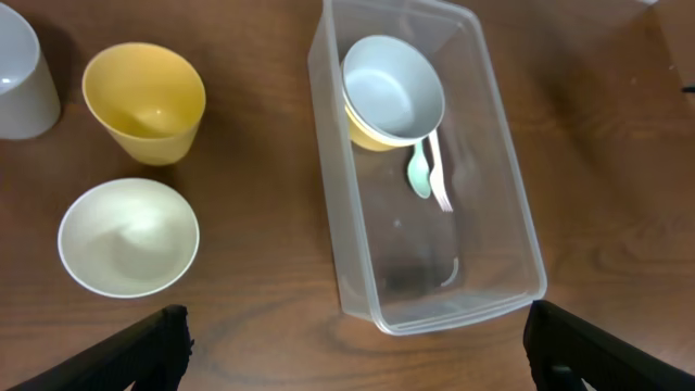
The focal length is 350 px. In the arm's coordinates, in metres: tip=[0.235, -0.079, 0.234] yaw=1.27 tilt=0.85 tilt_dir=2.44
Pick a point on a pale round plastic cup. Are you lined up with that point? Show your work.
Pale round plastic cup: at (128, 234)
Spot straight below the gripper: (235, 310)
Gap right in the image ≈ -0.090 m
Gap up in the image ≈ 0.058 m
Image right, in the arm's axes = (cos(yaw), sin(yaw)) = (cos(1.27), sin(1.27)) = (0.296, 0.955)
Image up, in the arm's axes = (-sin(yaw), cos(yaw)) = (-0.955, 0.296)
Move = gap right * image right + gap up * image up = -0.090 * (0.296, 0.955) + 0.058 * (-0.955, 0.296) = (-0.082, -0.069) m
Goal = tip + move = (0.235, -0.079) + (-0.082, -0.069) = (0.153, -0.148) m
Distance to move = sqrt((-0.082)^2 + (-0.069)^2) = 0.107 m
Lined up (within 0.02 m)? 0.107 >= 0.02, so no
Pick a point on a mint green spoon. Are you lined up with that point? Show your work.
Mint green spoon: at (418, 167)
Spot straight below the gripper: (235, 310)
Gap right in the image ≈ 0.190 m
Gap up in the image ≈ 0.160 m
Image right, in the arm's axes = (cos(yaw), sin(yaw)) = (cos(1.27), sin(1.27)) = (0.296, 0.955)
Image up, in the arm's axes = (-sin(yaw), cos(yaw)) = (-0.955, 0.296)
Move = gap right * image right + gap up * image up = 0.190 * (0.296, 0.955) + 0.160 * (-0.955, 0.296) = (-0.097, 0.229) m
Goal = tip + move = (0.235, -0.079) + (-0.097, 0.229) = (0.138, 0.150) m
Distance to move = sqrt((-0.097)^2 + 0.229^2) = 0.249 m
Lined up (within 0.02 m)? 0.249 >= 0.02, so no
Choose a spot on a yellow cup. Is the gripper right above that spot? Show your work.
Yellow cup: at (143, 90)
Spot straight below the gripper: (235, 310)
Gap right in the image ≈ -0.096 m
Gap up in the image ≈ 0.173 m
Image right, in the arm's axes = (cos(yaw), sin(yaw)) = (cos(1.27), sin(1.27)) = (0.296, 0.955)
Image up, in the arm's axes = (-sin(yaw), cos(yaw)) = (-0.955, 0.296)
Move = gap right * image right + gap up * image up = -0.096 * (0.296, 0.955) + 0.173 * (-0.955, 0.296) = (-0.194, -0.040) m
Goal = tip + move = (0.235, -0.079) + (-0.194, -0.040) = (0.041, -0.119) m
Distance to move = sqrt((-0.194)^2 + (-0.040)^2) = 0.198 m
Lined up (within 0.02 m)? 0.198 >= 0.02, so no
